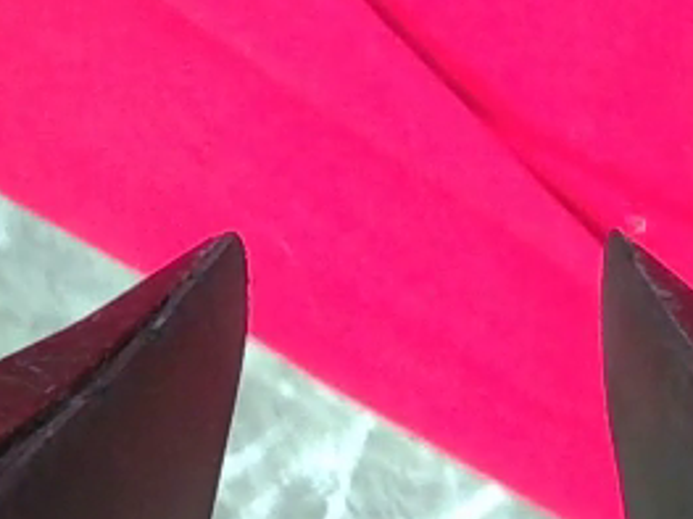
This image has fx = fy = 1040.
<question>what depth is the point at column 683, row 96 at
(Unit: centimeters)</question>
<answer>approximately 25.2 cm</answer>
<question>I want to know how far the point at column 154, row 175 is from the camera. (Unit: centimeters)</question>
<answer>approximately 30.8 cm</answer>
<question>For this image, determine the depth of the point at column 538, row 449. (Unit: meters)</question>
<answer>approximately 0.285 m</answer>
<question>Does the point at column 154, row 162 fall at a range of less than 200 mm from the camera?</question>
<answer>no</answer>
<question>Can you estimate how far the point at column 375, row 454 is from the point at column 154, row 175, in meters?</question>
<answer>approximately 0.103 m</answer>
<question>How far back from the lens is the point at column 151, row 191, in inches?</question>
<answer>approximately 12.2 in</answer>
